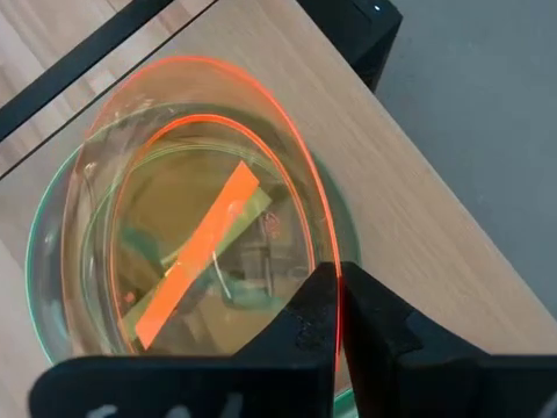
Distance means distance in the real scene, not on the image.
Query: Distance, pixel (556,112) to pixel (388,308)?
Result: 50.1 in
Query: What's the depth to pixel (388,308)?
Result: 2.9 in
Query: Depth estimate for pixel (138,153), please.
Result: 7.0 in
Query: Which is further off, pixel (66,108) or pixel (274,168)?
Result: pixel (66,108)
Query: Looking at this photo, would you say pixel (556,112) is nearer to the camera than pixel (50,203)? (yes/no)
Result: no
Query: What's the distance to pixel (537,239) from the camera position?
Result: 40.2 in
